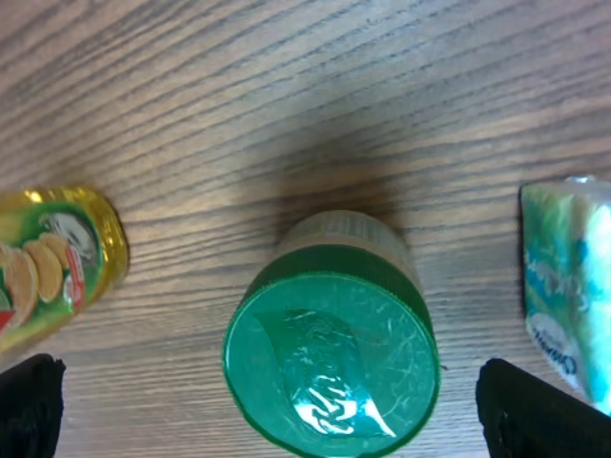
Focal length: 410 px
If the column index for the teal packet seen at 598,227 were accidentally copied from the green-lidded jar, would it be too small or too large, with columns numbered left to right? Answer in JSON. -> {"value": "too small"}
Split the photo with one vertical cut so the teal packet seen at 598,227 and the green-lidded jar land in different parts: is the green-lidded jar in the right or left part? Answer in JSON. -> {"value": "left"}
With a gradient filter shading the lower part of the frame, which of the teal packet seen at 598,227 or the green-lidded jar receives heavier shading? Answer in JSON. -> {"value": "the green-lidded jar"}
